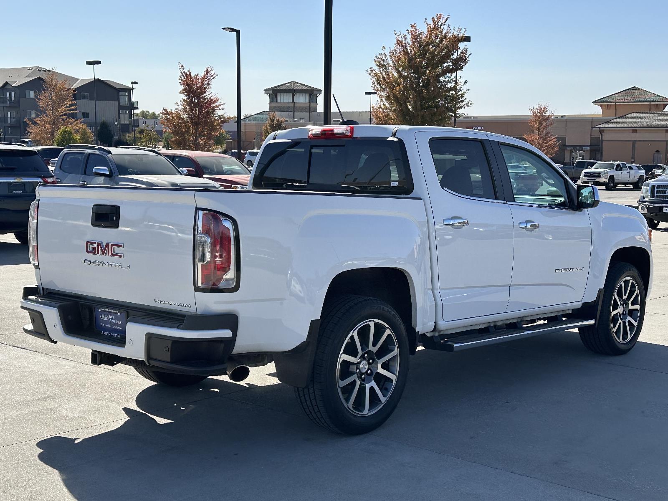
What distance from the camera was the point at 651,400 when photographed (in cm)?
595

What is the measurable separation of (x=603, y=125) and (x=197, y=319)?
72.0 meters

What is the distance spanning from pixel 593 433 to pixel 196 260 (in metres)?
2.82

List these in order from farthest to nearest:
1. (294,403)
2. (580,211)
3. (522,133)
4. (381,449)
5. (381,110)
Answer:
(522,133) > (381,110) > (580,211) > (294,403) > (381,449)

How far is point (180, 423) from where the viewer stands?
210 inches

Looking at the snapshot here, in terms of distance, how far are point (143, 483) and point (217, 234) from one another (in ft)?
4.58

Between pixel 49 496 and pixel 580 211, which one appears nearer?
pixel 49 496

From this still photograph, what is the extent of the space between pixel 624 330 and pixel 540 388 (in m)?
1.66

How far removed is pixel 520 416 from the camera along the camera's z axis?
5531mm

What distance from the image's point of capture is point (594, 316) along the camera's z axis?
23.8 ft

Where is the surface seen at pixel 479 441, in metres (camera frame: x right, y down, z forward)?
(0.92, 1.20, 4.98)

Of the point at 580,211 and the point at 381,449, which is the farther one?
the point at 580,211

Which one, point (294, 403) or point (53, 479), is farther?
point (294, 403)

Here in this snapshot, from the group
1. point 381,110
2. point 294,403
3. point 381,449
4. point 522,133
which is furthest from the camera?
point 522,133

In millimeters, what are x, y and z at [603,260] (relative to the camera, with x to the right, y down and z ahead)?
(2437, 92, 7145)

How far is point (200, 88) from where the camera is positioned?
44.2m

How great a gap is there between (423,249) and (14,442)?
288 centimetres

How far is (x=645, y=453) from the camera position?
15.8 feet

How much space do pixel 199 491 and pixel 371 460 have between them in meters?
1.05

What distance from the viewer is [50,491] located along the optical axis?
163 inches

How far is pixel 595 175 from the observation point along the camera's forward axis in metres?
49.3

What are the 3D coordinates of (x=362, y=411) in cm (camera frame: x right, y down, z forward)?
(18, 104, 511)

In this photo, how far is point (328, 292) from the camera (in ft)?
17.0
